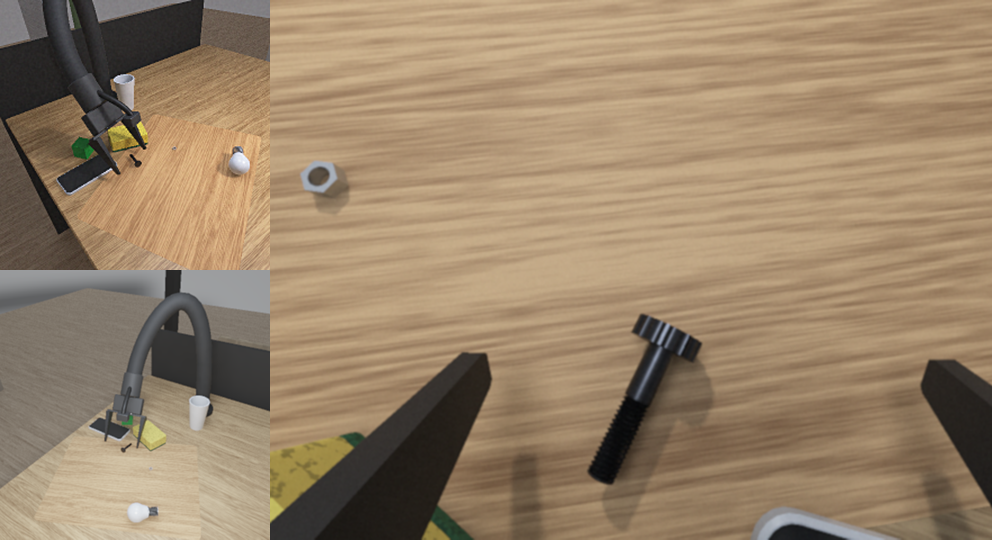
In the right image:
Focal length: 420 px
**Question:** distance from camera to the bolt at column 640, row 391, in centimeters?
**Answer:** The camera sees the bolt at column 640, row 391 at a depth of 11.0 cm.

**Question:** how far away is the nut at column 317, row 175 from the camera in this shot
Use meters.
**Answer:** Seen from the camera, the nut at column 317, row 175 lies at a depth of 0.140 m.

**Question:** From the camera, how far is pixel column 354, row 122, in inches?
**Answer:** In camera coordinates, pixel column 354, row 122 has a depth of 5.8 in.

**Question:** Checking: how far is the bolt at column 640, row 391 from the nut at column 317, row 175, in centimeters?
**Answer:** The distance of the bolt at column 640, row 391 from the nut at column 317, row 175 is about 12.0 cm.

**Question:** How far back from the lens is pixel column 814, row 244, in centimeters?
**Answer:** Measured from the camera, pixel column 814, row 244 is 13.0 cm away.

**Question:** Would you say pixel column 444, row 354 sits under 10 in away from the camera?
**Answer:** yes

